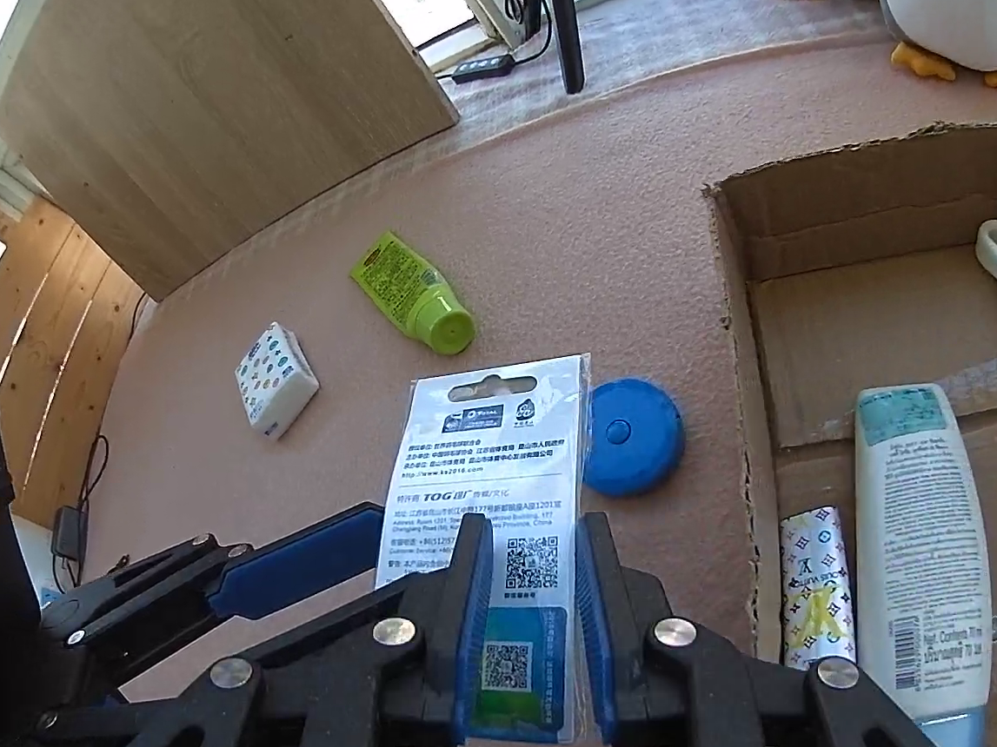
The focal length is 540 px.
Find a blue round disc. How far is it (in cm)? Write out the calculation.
Location: (639, 432)
Opposite edges: (630, 495), (642, 380)
Apparent span = √((642 - 630)² + (495 - 380)²) = 116 px
True span ≈ 4.8 cm
Distance = focal length · true span / apparent span = 540 · 4.8 / 116 = 22.3 cm
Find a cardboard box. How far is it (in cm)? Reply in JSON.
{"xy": [856, 284], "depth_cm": 19.4}
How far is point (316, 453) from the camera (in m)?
0.32
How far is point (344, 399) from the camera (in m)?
0.33
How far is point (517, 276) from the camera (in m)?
0.30
